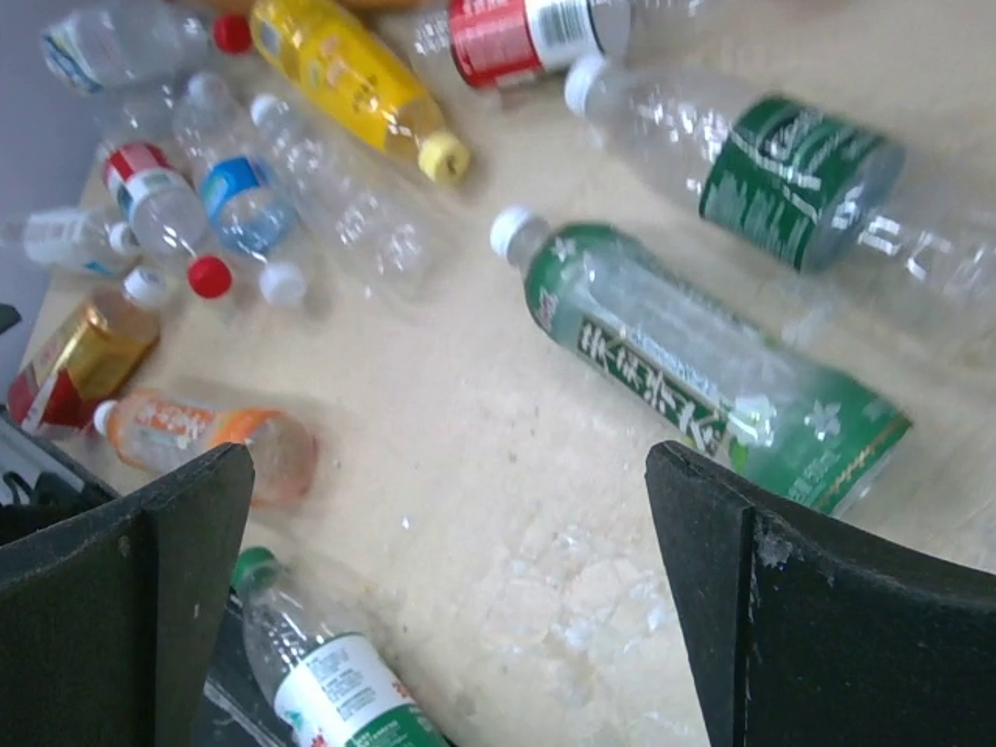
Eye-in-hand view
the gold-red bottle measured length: 7.3 inches
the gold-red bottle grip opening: 2.7 inches
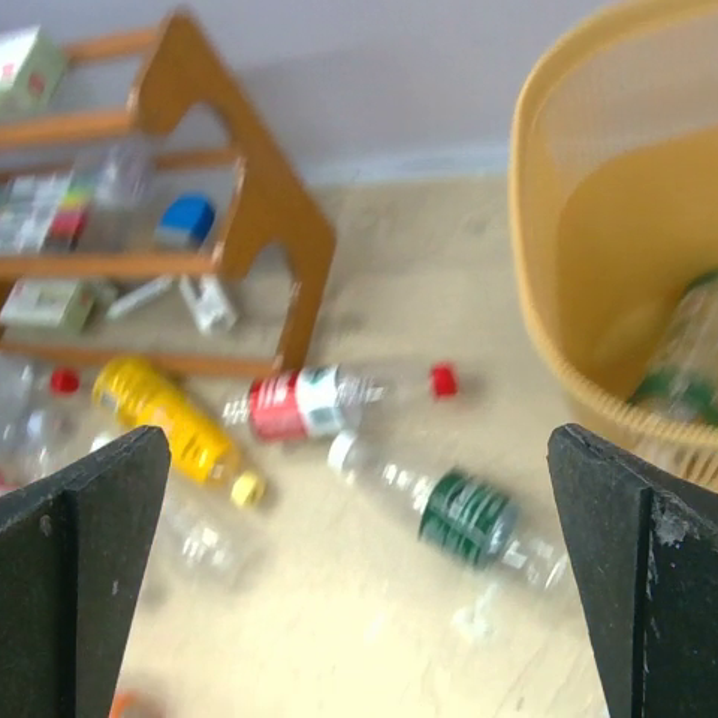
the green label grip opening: 2.3 inches
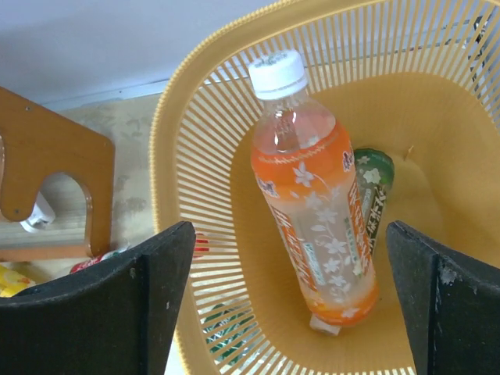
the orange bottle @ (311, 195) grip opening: 2.3 inches
